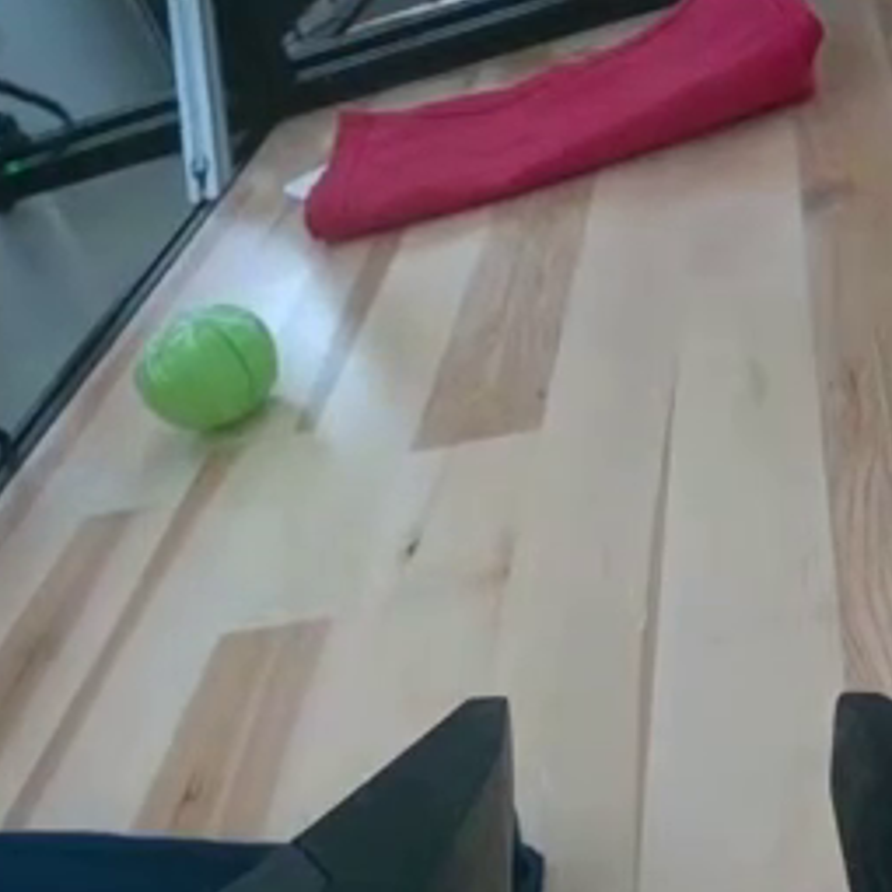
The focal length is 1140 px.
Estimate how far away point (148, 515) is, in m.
0.396
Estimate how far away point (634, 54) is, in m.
0.538
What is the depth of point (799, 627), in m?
0.263
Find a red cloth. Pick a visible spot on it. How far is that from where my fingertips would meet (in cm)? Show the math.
Where the fingertips would meet: at (680, 736), depth ≈ 10.9 cm
Red cloth: at (428, 162), depth ≈ 53.7 cm
Forward = object depth - fingertip depth = 53.7 - 10.9 = 42.8 cm
Right of the fingertips ≈ -7.8 cm
Down from the fingertips ≈ -19.8 cm
Total distance = √(forward² + right² + down²) = √(42.8² + (-7.8)² + (-19.8)²) = 47.8 cm
